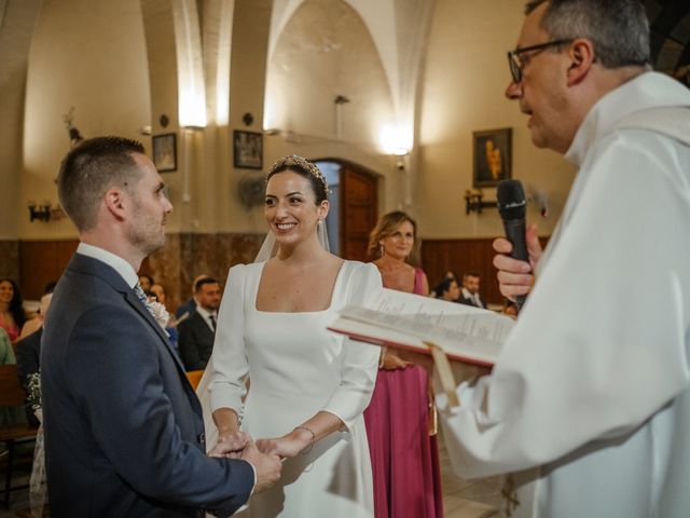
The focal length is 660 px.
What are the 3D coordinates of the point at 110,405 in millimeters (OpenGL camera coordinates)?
(-534, -333, -1507)

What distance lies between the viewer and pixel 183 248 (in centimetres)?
1010

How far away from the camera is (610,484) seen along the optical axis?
1264 millimetres

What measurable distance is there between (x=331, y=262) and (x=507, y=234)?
3.79ft

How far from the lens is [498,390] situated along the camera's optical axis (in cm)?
118

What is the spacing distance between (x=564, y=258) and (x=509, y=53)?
2.14 feet

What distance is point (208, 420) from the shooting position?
9.45ft

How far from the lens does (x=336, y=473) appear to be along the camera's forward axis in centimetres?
239

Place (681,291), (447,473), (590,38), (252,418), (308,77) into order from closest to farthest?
(681,291) < (590,38) < (252,418) < (447,473) < (308,77)

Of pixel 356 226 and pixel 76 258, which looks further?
pixel 356 226

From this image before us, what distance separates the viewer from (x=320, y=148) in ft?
42.0

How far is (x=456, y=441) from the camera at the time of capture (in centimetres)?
127

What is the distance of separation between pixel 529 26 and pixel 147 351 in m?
1.14

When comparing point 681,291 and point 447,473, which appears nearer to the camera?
point 681,291

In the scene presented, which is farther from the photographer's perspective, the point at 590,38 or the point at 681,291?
the point at 590,38

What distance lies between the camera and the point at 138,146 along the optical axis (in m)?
1.87

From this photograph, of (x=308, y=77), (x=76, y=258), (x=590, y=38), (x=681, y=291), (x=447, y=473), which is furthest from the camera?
(x=308, y=77)

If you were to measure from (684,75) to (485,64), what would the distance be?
12.2 feet

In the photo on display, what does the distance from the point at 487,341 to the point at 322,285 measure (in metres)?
1.27

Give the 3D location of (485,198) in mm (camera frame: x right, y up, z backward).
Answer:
(2879, 1246, -13539)

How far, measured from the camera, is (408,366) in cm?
391

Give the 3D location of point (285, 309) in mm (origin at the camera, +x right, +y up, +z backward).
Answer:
(-224, -187, -2475)

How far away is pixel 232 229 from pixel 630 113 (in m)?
9.58
